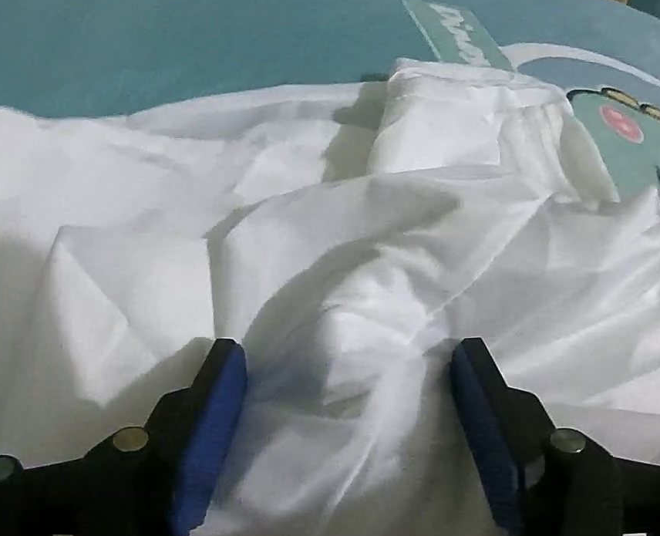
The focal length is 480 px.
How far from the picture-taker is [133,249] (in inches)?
5.10

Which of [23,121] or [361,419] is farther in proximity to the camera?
[23,121]

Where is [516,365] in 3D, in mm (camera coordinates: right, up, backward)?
(49, -27, -118)

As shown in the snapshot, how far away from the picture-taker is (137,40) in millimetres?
211

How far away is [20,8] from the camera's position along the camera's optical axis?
212 mm

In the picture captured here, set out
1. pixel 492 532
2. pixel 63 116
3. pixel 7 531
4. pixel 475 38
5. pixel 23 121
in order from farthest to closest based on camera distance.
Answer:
1. pixel 475 38
2. pixel 63 116
3. pixel 23 121
4. pixel 492 532
5. pixel 7 531

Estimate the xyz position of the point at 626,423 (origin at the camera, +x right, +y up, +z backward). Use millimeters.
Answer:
(83, -46, -111)

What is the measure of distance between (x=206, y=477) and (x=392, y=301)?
0.061 metres

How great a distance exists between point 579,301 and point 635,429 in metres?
0.043

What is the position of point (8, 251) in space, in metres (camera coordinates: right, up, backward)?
(-0.098, 0.003, -0.121)

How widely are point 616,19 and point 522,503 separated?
540 mm

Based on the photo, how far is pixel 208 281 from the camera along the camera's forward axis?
130 mm

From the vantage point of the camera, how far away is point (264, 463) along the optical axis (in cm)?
9.7

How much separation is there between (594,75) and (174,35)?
0.990 ft

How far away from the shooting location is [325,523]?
0.093 meters

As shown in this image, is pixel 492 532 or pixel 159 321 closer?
pixel 492 532

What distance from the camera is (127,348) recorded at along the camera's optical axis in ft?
0.375

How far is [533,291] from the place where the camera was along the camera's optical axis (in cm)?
12.3

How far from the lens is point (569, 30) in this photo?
1.137 ft

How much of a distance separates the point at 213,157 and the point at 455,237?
9.1 cm

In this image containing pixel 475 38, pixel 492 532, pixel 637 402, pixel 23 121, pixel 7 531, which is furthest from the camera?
pixel 475 38

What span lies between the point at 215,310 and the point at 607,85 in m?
0.335

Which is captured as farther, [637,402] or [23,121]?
[23,121]
